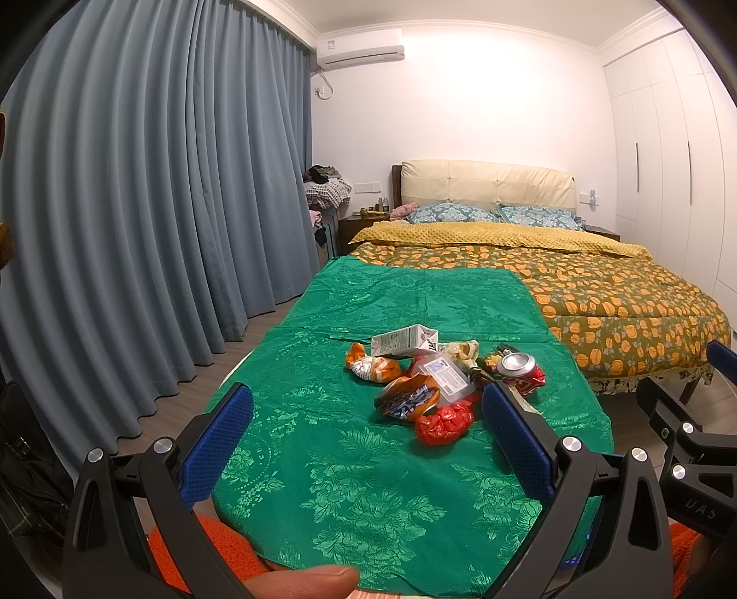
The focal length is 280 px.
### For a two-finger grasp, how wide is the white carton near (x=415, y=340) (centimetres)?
Looks like 4.5 cm.

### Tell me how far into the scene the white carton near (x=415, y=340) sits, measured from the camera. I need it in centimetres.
Its depth is about 42.1 cm.

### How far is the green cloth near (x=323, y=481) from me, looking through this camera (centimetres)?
29.4 cm, roughly.

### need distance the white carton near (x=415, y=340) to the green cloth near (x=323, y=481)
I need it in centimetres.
It comes to 24.1 cm.

